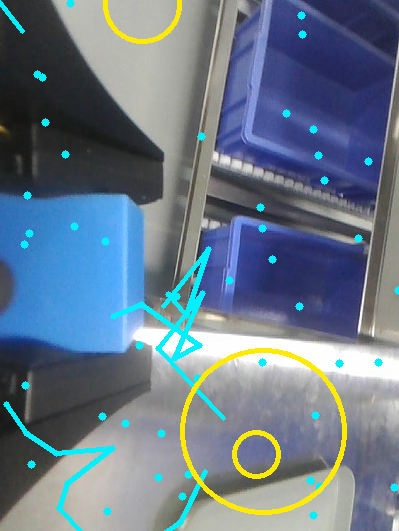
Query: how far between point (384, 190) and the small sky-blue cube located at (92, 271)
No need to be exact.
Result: 615 mm.
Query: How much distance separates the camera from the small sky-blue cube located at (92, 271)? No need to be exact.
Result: 92 mm.
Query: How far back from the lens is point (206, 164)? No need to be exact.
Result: 1040 mm.
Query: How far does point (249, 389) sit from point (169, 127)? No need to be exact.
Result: 935 mm.
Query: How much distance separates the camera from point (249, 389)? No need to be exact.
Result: 388 mm.
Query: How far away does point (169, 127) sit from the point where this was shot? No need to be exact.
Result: 1179 mm.
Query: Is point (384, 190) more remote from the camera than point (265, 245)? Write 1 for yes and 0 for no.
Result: 0
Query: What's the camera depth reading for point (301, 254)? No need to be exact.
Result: 1104 mm.
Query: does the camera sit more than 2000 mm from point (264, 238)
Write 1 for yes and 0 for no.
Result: 0
